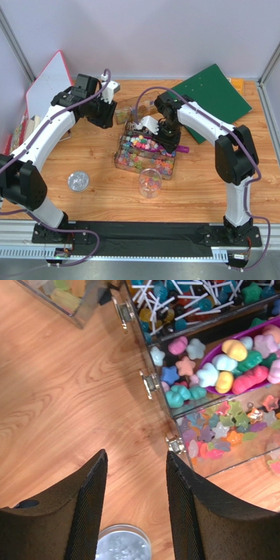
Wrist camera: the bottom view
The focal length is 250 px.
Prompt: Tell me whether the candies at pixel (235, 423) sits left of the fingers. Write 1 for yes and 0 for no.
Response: 0

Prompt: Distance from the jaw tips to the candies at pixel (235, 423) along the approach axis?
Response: 0.127m

